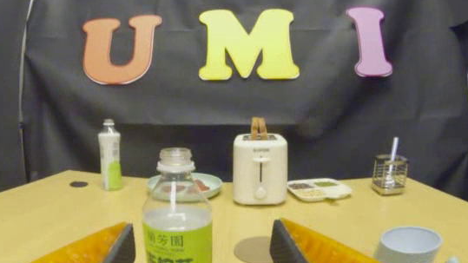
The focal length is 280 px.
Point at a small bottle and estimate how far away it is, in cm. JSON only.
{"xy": [176, 207], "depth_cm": 20.1}
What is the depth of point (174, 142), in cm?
90.3
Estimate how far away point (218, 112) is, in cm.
89.4
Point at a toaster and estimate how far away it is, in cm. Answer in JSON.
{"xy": [257, 148], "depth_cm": 57.9}
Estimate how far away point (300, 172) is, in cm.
86.0
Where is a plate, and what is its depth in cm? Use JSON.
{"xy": [211, 180], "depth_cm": 75.3}
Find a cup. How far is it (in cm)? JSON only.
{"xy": [411, 241], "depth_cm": 20.0}
